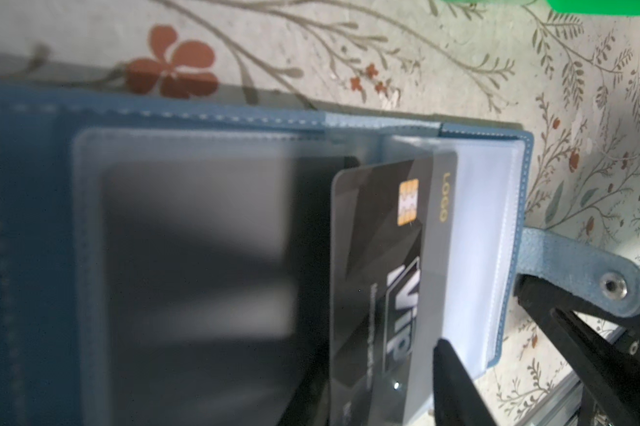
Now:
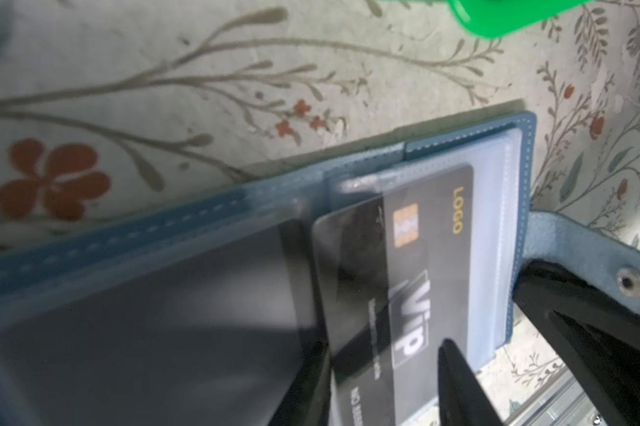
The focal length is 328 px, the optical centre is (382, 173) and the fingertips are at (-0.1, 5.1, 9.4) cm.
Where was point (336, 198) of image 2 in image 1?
[389, 149]
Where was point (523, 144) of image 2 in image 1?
[523, 157]
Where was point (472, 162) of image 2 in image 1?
[487, 158]
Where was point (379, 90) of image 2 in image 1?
[427, 75]
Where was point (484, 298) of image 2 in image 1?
[480, 307]
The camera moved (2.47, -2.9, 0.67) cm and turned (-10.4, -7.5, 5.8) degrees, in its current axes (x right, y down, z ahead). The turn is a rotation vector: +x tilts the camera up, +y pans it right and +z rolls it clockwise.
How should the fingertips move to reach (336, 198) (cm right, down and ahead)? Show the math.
In image 1: (389, 149)
Lens distortion: small
Corrected for the turn = (389, 149) rotated by (10.4, 7.5, -5.8) degrees = (428, 84)
Parallax in y = 84 - 198 = -114 px
Pixels from centre = 84 - 173 = -89 px
Depth = (focal length × move down - pixels from centre × move ahead) / parallax = (328 × (-2.9) - (-89) × 0.67) / (-114) = (-951.2 - (-59.63)) / (-114) = -891.57 / (-114) = 7.8 cm
Right of the camera = (x - centre x) × depth / focal length = (336 - 382) × 7.8 / 328 = -1.1 cm
Down from the camera = (y - centre y) × depth / focal length = (198 - 173) × 7.8 / 328 = 0.6 cm
Offset = (right, down, depth) - fingertips = (-1.1, 0.6, 7.8) - (-0.1, 5.1, 9.4) = (-1.0, -4.5, -1.6) cm
If I closed now, would that point be between the fingertips? no
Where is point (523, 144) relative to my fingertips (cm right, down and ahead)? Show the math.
In image 1: (523, 157)
Lens distortion: small
Corrected for the turn = (523, 157) rotated by (10.4, 7.5, -5.8) degrees = (577, 75)
Parallax in y = 75 - 144 = -69 px
Pixels from centre = 75 - 173 = -98 px
Depth = (focal length × move down - pixels from centre × move ahead) / parallax = (328 × (-2.9) - (-98) × 0.67) / (-69) = (-951.2 - (-65.66)) / (-69) = -885.54 / (-69) = 12.8 cm
Right of the camera = (x - centre x) × depth / focal length = (523 - 382) × 12.8 / 328 = 5.5 cm
Down from the camera = (y - centre y) × depth / focal length = (144 - 173) × 12.8 / 328 = -1.1 cm
Offset = (right, down, depth) - fingertips = (5.5, -1.1, 12.8) - (-0.1, 5.1, 9.4) = (5.6, -6.2, 3.4) cm
If I closed now, would that point be between the fingertips? no
